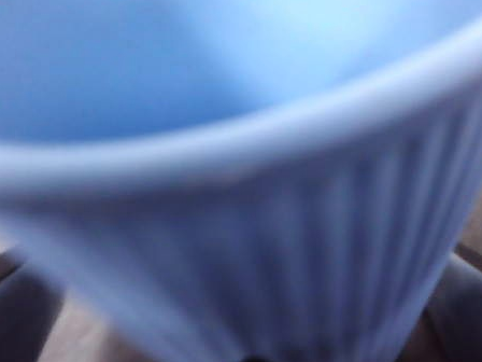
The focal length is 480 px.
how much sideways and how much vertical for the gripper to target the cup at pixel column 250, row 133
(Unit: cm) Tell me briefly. Jog 0.0 centimeters right and 5.6 centimeters up.
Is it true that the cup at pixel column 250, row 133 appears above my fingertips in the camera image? Yes.
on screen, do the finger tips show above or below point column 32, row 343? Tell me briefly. The finger tips appear above point column 32, row 343 in the photo.
